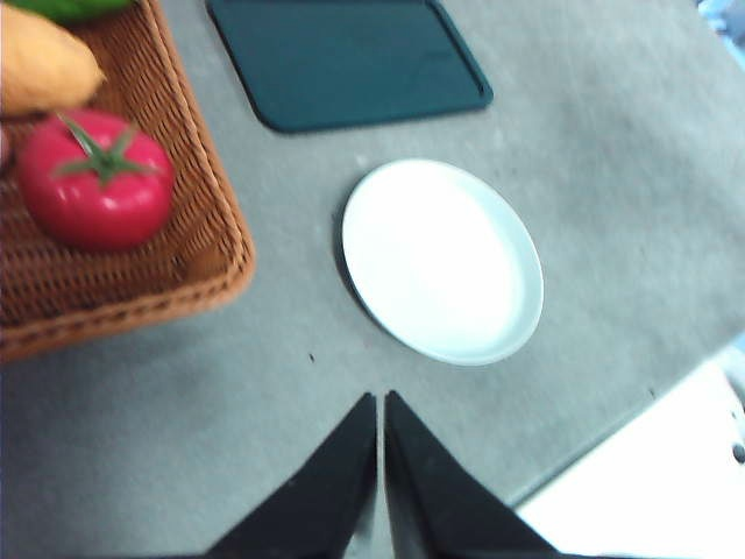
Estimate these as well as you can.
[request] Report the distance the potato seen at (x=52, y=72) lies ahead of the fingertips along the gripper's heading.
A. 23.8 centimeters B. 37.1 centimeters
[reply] A.
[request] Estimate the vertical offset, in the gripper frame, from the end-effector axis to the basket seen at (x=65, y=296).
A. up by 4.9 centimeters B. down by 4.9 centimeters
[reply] B.
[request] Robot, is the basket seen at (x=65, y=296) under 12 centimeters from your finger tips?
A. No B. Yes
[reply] A.
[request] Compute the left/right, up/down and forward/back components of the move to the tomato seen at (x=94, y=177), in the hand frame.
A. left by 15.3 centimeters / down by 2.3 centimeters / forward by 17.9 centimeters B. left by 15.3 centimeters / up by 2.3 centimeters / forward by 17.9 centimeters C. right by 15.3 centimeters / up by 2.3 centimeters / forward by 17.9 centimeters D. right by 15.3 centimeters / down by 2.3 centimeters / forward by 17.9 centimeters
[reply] B.
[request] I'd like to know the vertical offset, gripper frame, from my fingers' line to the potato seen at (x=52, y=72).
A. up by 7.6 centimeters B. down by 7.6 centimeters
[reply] A.
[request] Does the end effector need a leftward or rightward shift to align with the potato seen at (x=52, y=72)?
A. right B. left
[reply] B.
